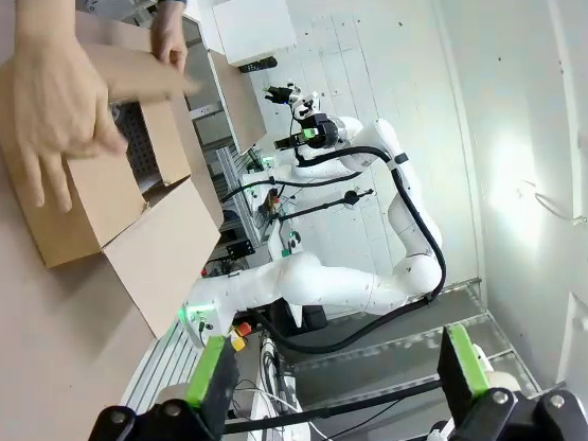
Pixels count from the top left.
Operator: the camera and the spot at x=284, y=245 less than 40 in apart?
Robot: nope
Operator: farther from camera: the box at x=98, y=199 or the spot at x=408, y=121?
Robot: The spot at x=408, y=121, it's more distant.
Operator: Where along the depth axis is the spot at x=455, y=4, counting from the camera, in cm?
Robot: The depth is 265.2 cm.
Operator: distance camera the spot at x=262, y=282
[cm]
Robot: 101.3 cm from the camera.
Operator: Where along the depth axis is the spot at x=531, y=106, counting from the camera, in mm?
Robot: That's 2150 mm.
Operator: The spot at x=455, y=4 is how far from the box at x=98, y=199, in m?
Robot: It's about 3.261 m.
